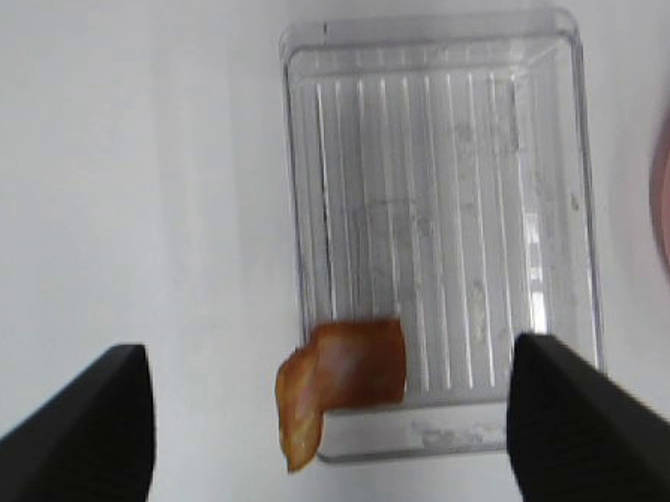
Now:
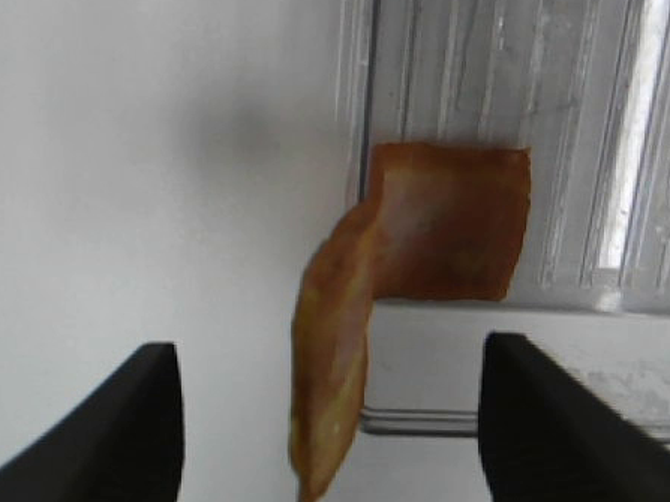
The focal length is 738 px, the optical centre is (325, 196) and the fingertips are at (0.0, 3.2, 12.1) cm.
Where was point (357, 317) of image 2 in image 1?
[309, 396]
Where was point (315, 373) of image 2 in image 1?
[288, 415]
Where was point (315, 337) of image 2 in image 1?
[285, 398]
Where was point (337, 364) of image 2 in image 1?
[299, 412]
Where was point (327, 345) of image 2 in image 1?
[291, 402]
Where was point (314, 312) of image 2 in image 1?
[283, 386]
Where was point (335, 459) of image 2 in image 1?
[304, 458]
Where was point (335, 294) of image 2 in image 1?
[293, 380]
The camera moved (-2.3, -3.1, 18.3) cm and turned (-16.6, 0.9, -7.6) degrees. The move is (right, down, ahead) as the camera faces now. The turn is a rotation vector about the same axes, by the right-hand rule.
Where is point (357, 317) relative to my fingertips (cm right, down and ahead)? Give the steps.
In image 1: (309, 396)
Lens distortion: small
Without the rotation = (309, 396) rotated by (16.6, -0.9, 7.6) degrees = (287, 174)
Shift in y = 174 - 317 = -143 px
Pixels from centre = 174 - 196 = -22 px
Depth = (focal length * move down - pixels from centre * move ahead) / shift = (738 * (-3.1) - (-22) * 18.3) / (-143) = (-2287.8 - (-402.6)) / (-143) = -1885.2 / (-143) = 13.2 cm
Right of the camera = (x - centre x) * depth / focal length = (357 - 325) * 13.2 / 738 = 0.6 cm
Down from the camera = (y - centre y) * depth / focal length = (317 - 196) * 13.2 / 738 = 2.2 cm
From the fingertips = (right, down, depth) - fingertips = (0.6, 2.2, 13.2) - (0.0, 3.2, 12.1) = (0.6, -1.0, 1.1) cm
Between the fingers? maybe
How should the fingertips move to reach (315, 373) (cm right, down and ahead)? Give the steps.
In image 1: (288, 415)
Lens distortion: small
Without the rotation = (288, 415) rotated by (16.6, -0.9, 7.6) degrees = (264, 189)
Shift in y = 189 - 373 = -184 px
Pixels from centre = 189 - 196 = -7 px
Depth = (focal length * move down - pixels from centre * move ahead) / shift = (738 * (-3.1) - (-7) * 18.3) / (-184) = (-2287.8 - (-128.1)) / (-184) = -2159.7 / (-184) = 11.7 cm
Right of the camera = (x - centre x) * depth / focal length = (315 - 325) * 11.7 / 738 = -0.2 cm
Down from the camera = (y - centre y) * depth / focal length = (373 - 196) * 11.7 / 738 = 2.8 cm
From the fingertips = (right, down, depth) - fingertips = (-0.2, 2.8, 11.7) - (0.0, 3.2, 12.1) = (-0.2, -0.4, -0.4) cm
Between the fingers? yes
